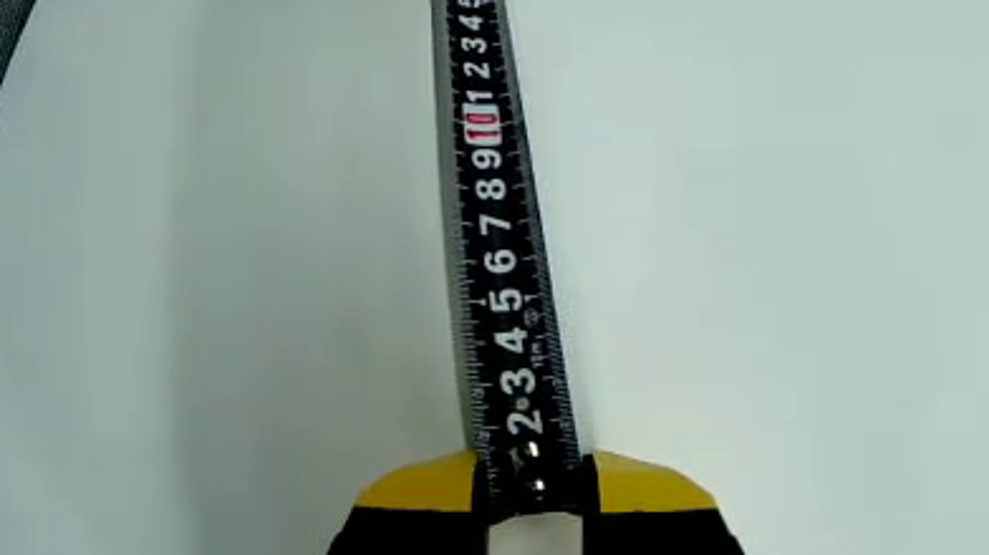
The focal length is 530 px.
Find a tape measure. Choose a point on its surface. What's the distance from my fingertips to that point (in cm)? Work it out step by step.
Where the fingertips would meet: pixel (555, 451), depth ≈ 12.5 cm
Tape measure: pixel (508, 329), depth ≈ 12.6 cm
Forward = object depth - fingertip depth = 12.6 - 12.5 = 0.1 cm
Right of the fingertips ≈ -1.2 cm
Down from the fingertips ≈ -3.3 cm
Straight-line distance = √(forward² + right² + down²) = √(0.1² + (-1.2)² + (-3.3)²) = 3.5 cm
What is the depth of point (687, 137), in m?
0.159
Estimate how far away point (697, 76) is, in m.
0.167
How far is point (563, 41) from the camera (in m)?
0.171
